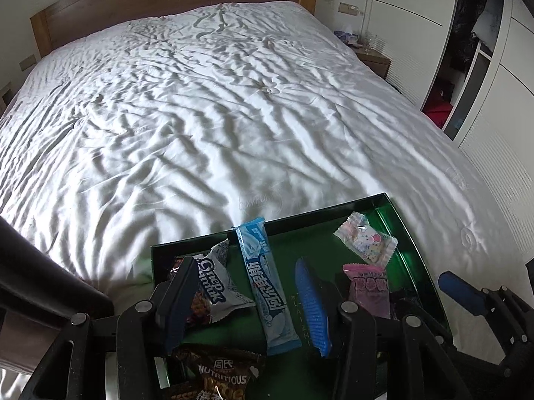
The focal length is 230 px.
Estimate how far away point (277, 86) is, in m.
0.469
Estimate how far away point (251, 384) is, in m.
0.170
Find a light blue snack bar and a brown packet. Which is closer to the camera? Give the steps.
Light blue snack bar: pixel (266, 288), depth ~ 20.8 cm
Brown packet: pixel (214, 393), depth ~ 13.2 cm
Comparison: 13.2 < 20.8
Answer: brown packet
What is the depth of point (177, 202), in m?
0.281
